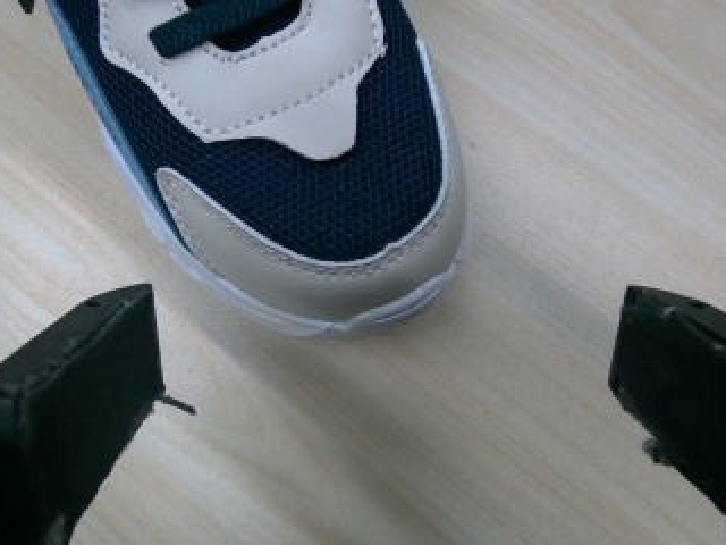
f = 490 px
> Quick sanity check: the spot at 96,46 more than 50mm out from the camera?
Yep.
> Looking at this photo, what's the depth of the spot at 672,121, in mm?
166mm.
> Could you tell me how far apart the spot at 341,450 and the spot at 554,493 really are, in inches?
2.4in.
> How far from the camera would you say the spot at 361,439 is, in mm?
144mm.
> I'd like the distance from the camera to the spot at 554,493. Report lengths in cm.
14.3cm.
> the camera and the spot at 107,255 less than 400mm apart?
Yep.
